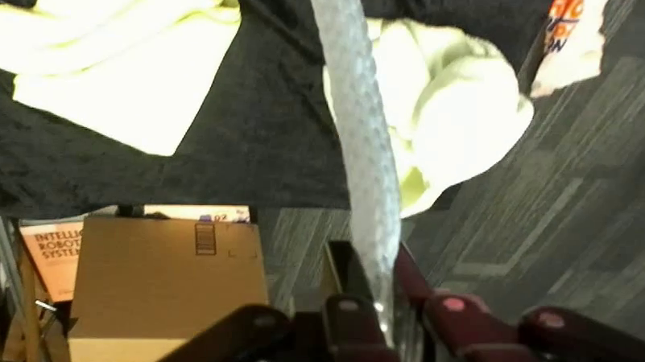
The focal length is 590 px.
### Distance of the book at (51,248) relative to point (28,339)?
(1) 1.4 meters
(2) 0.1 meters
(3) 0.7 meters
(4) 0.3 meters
3

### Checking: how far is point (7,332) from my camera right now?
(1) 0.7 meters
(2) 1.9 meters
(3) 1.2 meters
2

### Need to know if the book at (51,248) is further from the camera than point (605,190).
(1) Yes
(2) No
2

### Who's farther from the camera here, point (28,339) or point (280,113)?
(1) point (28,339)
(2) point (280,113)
1

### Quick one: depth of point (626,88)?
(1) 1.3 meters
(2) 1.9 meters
2

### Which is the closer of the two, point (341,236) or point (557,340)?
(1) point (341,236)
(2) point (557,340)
2

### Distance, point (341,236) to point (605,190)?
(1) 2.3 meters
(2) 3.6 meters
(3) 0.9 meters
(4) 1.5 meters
3

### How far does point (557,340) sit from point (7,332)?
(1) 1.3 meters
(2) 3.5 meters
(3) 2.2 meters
3

